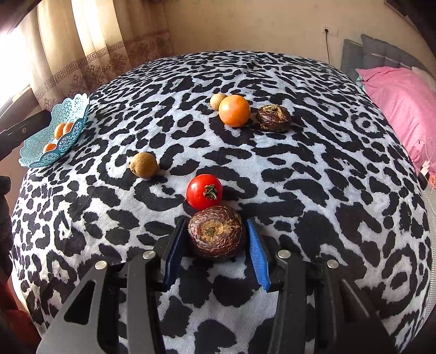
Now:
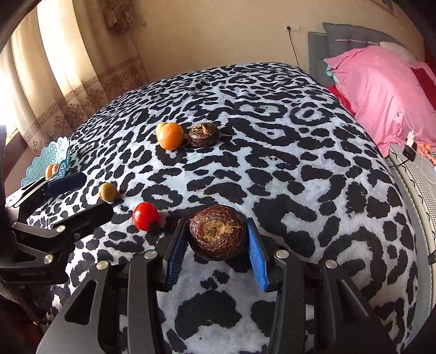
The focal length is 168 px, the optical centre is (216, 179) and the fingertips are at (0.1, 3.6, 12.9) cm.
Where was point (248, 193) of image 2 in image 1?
[330, 196]
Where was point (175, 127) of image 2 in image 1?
[243, 101]
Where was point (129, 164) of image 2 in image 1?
[172, 133]
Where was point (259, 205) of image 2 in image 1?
[340, 210]
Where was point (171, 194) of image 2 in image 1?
[241, 181]
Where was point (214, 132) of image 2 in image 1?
[289, 119]
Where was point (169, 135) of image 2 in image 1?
[238, 109]
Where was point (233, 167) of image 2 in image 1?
[312, 163]
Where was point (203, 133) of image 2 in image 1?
[279, 116]
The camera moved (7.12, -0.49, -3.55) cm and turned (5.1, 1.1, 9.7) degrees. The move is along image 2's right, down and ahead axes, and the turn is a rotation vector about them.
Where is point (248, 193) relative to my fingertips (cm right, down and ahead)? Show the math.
In image 1: (330, 196)
Lens distortion: too large to triangulate
Depth ≈ 16.4 cm
Right of the camera = (x − centre x) × depth ÷ focal length = (248 − 216) × 16.4 ÷ 168 = 3.1 cm
Down from the camera = (y − centre y) × depth ÷ focal length = (193 − 179) × 16.4 ÷ 168 = 1.4 cm
Offset = (right, down, depth) − fingertips = (3.1, 1.4, 16.4) − (0.1, 3.6, 12.9) = (3.0, -2.2, 3.5) cm
If I closed now, would that point be between the fingertips? no
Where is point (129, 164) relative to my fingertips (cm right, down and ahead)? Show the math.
In image 1: (172, 133)
Lens distortion: too large to triangulate
Depth ≈ 23.9 cm
Right of the camera ≈ -13.8 cm
Down from the camera ≈ -2.4 cm
Offset = (right, down, depth) − fingertips = (-13.8, -2.4, 23.9) − (0.1, 3.6, 12.9) = (-13.9, -6.0, 11.0) cm
If I closed now, would that point be between the fingertips? no
